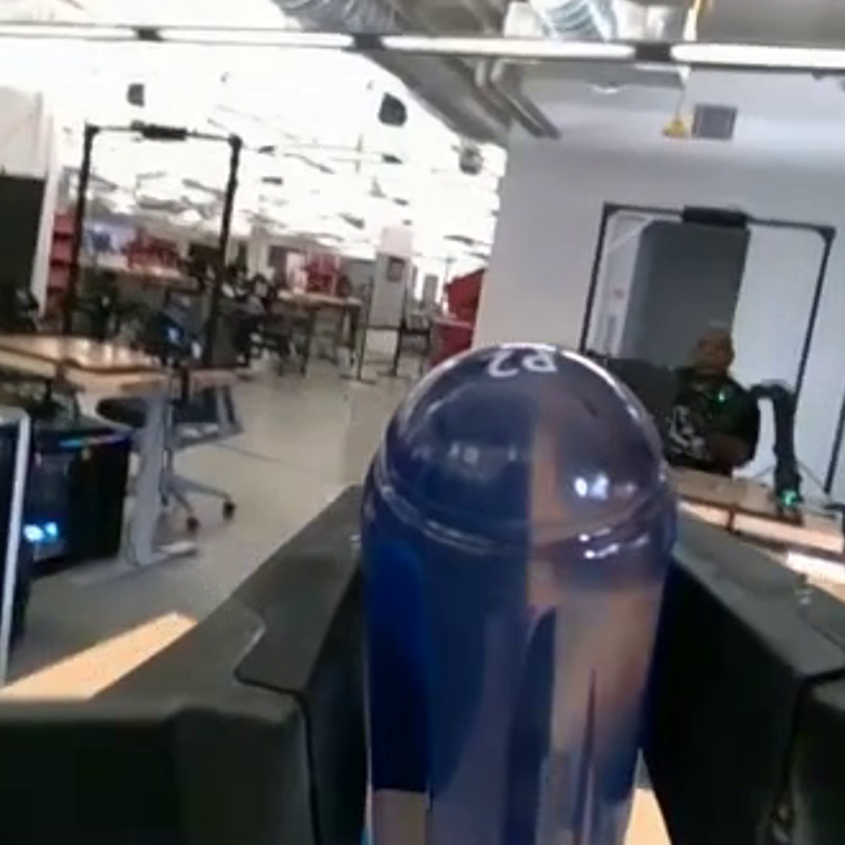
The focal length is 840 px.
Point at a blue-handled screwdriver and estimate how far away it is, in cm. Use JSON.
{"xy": [515, 556], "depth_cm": 7.4}
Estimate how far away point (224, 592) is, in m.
3.256
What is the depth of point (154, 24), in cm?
400.3
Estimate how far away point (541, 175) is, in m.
4.905
